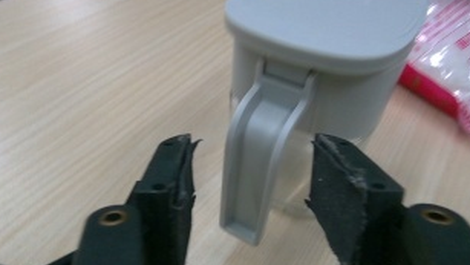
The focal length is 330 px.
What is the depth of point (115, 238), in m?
0.063
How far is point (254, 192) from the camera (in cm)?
13.6
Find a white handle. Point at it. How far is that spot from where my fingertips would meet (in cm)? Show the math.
Where the fingertips would meet: at (255, 158), depth ≈ 11.4 cm
White handle: at (273, 106), depth ≈ 12.7 cm
Ahead = object depth - fingertip depth = 12.7 - 11.4 = 1.3 cm
Right of the fingertips ≈ 0.8 cm
Down from the fingertips ≈ -1.9 cm
Straight-line distance = √(ahead² + right² + down²) = √(1.3² + 0.8² + (-1.9)²) = 2.4 cm
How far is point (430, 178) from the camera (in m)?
0.216
